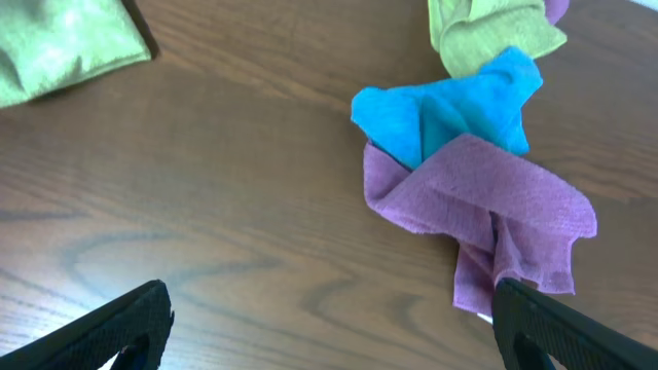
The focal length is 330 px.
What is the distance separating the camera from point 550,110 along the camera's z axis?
0.46 meters

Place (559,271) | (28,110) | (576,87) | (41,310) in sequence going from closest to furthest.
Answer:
(41,310) → (28,110) → (559,271) → (576,87)

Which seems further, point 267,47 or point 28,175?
point 267,47

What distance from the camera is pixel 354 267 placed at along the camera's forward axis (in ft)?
1.18

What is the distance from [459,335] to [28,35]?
0.53m

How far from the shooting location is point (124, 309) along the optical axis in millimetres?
78

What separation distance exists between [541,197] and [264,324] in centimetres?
31.1

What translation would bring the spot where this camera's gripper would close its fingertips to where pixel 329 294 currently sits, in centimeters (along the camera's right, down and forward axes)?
(0.4, 8.1, 25.4)

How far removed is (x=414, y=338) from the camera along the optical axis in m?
0.36

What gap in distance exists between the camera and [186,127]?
35.9 centimetres

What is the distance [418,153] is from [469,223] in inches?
3.55

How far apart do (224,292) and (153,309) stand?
0.850 ft

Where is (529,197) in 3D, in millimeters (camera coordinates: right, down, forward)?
(211, 15, 343)

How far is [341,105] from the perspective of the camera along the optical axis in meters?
0.40

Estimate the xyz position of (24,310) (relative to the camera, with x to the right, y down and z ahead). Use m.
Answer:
(-0.271, 0.115, 0.298)

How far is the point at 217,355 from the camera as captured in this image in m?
0.32

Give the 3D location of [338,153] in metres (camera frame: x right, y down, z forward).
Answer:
(0.015, -0.034, 0.385)

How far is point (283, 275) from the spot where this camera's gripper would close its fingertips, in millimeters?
261

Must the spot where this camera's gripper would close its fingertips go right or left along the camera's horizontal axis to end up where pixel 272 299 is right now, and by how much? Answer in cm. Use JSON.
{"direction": "left", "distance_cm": 5.4}

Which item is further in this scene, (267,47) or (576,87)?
(576,87)

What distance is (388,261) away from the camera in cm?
36.9

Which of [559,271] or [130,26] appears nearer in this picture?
[130,26]

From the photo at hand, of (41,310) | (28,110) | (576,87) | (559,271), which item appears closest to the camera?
(41,310)

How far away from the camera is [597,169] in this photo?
17.75 inches

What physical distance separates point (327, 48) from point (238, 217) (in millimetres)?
232

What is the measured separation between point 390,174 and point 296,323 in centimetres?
18.6

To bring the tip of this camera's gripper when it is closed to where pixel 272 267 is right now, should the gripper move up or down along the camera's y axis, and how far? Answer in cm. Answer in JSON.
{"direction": "down", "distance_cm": 5.2}
